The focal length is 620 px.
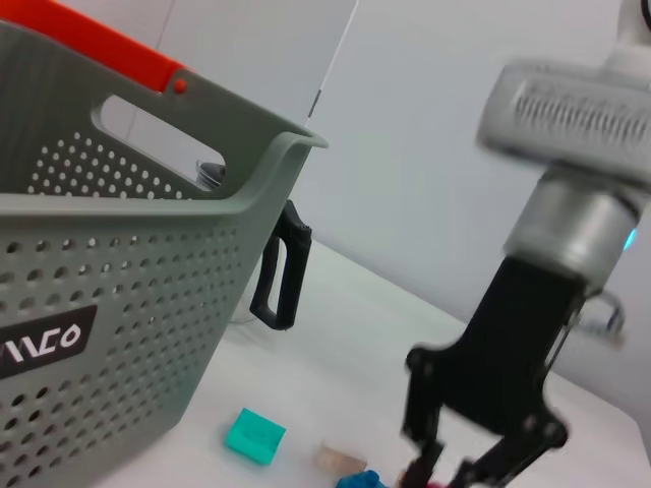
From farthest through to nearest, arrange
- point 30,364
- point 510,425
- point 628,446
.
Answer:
point 628,446
point 510,425
point 30,364

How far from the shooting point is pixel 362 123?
0.906 meters

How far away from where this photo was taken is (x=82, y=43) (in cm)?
41.5

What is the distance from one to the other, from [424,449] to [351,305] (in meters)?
0.391

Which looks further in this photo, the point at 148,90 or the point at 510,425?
the point at 148,90

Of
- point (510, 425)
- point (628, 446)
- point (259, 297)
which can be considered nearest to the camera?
point (510, 425)

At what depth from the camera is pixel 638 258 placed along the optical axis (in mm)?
807

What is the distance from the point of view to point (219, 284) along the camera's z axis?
1.036 ft

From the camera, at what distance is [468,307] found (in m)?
0.888

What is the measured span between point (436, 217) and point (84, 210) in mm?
736

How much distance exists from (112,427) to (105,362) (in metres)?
0.050

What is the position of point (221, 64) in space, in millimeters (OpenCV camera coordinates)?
(-105, -197, 669)

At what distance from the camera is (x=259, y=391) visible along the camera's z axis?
18.13 inches

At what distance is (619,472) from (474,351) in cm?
40.0

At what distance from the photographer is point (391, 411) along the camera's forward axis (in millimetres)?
526

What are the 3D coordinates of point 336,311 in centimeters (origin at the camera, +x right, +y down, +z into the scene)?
(1.9, 7.2, 69.5)

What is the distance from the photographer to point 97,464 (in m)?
0.292

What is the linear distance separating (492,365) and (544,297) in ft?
0.147

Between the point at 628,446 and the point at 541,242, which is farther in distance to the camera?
the point at 628,446

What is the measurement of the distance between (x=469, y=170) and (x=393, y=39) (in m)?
0.214

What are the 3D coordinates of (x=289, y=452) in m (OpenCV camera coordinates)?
(-0.019, 0.134, 0.406)

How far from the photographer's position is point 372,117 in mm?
900

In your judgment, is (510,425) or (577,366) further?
(577,366)
